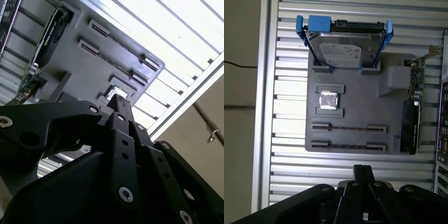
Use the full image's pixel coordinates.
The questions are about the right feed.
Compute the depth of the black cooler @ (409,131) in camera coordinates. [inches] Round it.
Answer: The black cooler @ (409,131) sits about 12 in away.
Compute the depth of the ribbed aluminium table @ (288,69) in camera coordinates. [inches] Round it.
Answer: The ribbed aluminium table @ (288,69) sits about 15 in away.
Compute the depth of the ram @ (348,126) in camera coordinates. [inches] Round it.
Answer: The ram @ (348,126) sits about 15 in away.
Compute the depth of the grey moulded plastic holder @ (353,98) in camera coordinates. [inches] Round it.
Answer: The grey moulded plastic holder @ (353,98) sits about 15 in away.
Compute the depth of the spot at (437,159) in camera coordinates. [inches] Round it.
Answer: The spot at (437,159) sits about 14 in away.
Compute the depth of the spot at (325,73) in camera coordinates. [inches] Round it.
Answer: The spot at (325,73) sits about 15 in away.
